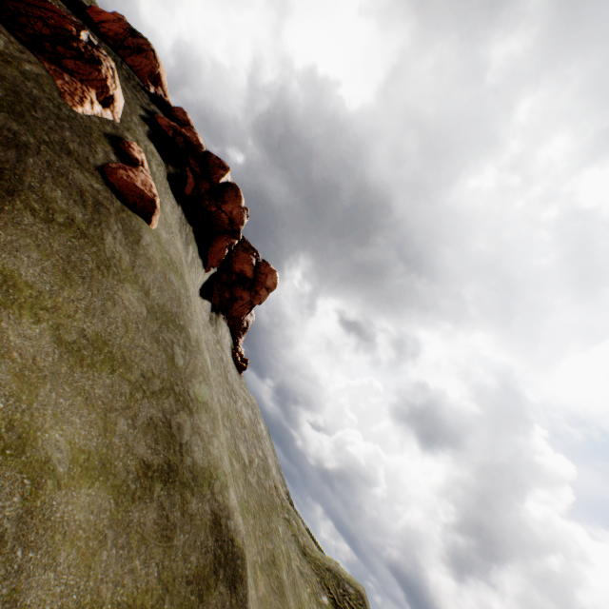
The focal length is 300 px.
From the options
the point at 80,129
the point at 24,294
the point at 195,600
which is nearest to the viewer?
the point at 24,294

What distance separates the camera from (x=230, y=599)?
11.5m

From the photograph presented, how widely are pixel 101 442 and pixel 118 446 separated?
0.72m

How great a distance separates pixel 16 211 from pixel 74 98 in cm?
865

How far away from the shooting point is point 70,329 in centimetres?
877

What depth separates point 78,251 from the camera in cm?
973

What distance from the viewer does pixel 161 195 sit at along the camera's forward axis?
17844 mm

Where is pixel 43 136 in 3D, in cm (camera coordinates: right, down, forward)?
(-891, -573, 1039)

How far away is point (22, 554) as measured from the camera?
5.70 metres

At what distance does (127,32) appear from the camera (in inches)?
960

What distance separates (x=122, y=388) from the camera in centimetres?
1033

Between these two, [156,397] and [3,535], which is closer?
[3,535]

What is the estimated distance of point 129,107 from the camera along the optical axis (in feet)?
60.0

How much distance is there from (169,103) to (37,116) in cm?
1937

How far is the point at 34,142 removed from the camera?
9.80 m

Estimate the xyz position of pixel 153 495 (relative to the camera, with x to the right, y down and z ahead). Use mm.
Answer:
(-4965, 6280, 10023)

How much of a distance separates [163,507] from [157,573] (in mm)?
1687

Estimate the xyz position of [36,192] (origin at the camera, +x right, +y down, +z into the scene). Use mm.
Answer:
(-7883, -3290, 8961)

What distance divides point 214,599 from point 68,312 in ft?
36.1

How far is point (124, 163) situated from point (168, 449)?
12.9m

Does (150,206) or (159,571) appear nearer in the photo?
(159,571)

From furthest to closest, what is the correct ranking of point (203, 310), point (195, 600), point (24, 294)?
point (203, 310) → point (195, 600) → point (24, 294)
